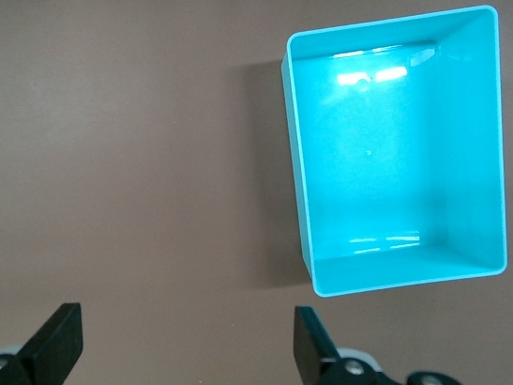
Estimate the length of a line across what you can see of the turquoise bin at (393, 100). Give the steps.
Physical size ≈ 31.8 cm
Opposite edges: (387, 20), (416, 282)
Size in pixels = √((416 - 387)² + (282 - 20)²) = 264 px
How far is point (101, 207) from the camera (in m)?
0.542
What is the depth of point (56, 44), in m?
0.513
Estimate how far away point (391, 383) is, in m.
0.105
